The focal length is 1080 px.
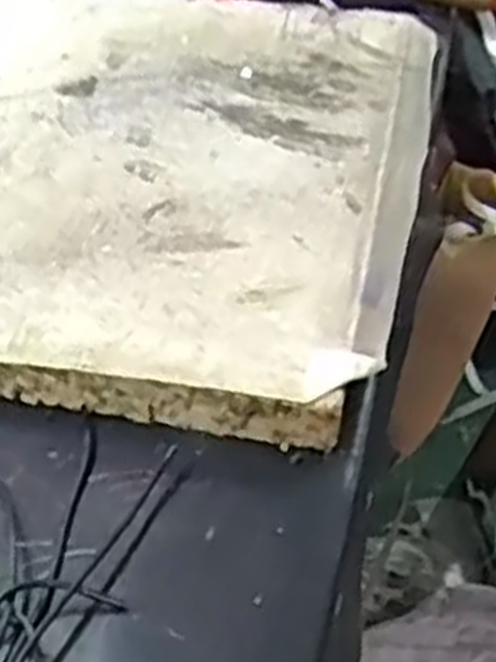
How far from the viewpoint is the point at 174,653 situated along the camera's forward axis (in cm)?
36.4

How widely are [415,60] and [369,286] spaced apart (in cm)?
25.6

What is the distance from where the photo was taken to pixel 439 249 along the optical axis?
0.70 m

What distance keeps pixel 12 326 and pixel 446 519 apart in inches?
38.96

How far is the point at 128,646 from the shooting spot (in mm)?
364

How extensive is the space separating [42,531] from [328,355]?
140 millimetres

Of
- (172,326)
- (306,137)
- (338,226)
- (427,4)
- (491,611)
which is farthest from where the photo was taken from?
(491,611)

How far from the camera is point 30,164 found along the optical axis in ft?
1.87

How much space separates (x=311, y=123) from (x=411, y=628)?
2.285 feet

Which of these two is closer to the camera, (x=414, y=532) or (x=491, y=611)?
(x=491, y=611)

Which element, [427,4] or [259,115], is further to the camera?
[427,4]

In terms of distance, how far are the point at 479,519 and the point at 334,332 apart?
38.24 inches

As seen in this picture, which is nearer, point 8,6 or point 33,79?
point 33,79

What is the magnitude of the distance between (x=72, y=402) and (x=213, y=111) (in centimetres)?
24.0

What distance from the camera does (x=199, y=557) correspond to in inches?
15.57

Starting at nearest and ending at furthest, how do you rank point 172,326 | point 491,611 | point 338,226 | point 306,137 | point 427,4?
point 172,326 < point 338,226 < point 306,137 < point 427,4 < point 491,611

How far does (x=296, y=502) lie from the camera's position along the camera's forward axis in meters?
0.42

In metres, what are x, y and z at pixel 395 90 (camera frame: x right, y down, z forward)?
(0.086, -0.141, 0.662)

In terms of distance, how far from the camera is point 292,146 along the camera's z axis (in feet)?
1.98

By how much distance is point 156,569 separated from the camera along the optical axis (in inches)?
15.37

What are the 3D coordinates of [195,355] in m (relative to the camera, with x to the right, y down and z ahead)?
(-0.022, 0.010, 0.452)

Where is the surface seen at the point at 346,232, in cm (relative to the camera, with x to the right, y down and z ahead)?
(4.7, -4.7, 53.1)

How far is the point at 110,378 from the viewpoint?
0.45m
